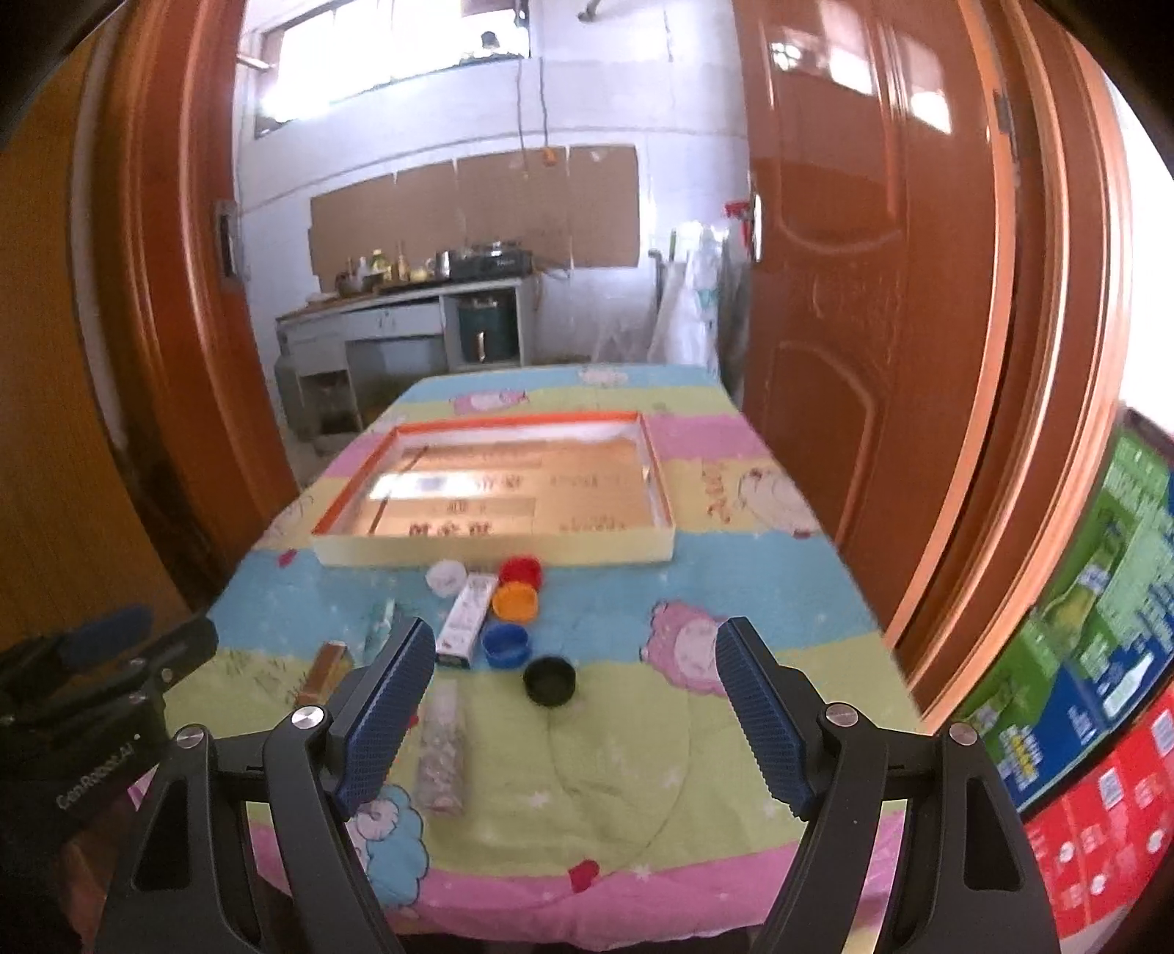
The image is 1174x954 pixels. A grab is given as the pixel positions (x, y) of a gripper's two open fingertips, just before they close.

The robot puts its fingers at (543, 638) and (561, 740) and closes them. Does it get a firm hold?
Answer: No

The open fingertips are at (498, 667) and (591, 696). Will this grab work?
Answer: No

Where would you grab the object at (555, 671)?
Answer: [[507, 691], [592, 678]]

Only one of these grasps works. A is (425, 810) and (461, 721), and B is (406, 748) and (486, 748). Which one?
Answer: B

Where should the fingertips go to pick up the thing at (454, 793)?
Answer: [[409, 747], [483, 748]]

